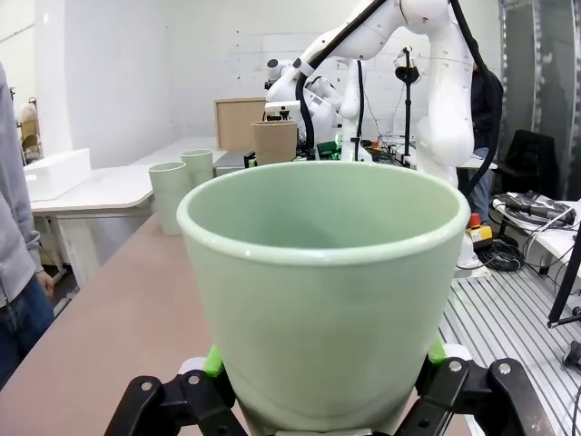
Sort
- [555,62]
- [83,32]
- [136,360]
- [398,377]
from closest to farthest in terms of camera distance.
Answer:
1. [398,377]
2. [136,360]
3. [83,32]
4. [555,62]

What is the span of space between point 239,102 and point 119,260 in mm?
1767

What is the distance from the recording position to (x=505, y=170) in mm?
2232

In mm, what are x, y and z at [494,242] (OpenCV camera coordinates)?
(620, 26, 913)

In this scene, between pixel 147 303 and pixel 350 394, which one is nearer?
pixel 350 394

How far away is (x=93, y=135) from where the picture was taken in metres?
1.798

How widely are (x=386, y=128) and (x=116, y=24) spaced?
2.716 meters

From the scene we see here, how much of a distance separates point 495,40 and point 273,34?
2.507 m

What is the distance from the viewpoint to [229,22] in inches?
115.90

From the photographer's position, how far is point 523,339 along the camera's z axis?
1.843 ft

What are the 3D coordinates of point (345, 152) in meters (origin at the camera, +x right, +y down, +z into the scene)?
(0.294, -0.513, 1.979)

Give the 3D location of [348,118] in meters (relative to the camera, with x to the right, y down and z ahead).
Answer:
(0.297, -0.690, 1.852)

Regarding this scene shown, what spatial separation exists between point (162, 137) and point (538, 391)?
10.902ft

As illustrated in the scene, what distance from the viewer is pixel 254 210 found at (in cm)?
12.2

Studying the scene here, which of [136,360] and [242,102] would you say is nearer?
[136,360]

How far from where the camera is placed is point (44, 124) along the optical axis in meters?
1.475

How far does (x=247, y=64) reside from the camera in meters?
3.184

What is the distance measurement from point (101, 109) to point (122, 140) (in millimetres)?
366

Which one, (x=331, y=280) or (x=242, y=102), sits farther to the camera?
(x=242, y=102)

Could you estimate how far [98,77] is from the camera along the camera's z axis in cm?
174.5

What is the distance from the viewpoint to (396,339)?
0.239ft

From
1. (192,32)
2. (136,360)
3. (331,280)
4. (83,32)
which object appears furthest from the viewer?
(192,32)

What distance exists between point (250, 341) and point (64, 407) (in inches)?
15.76
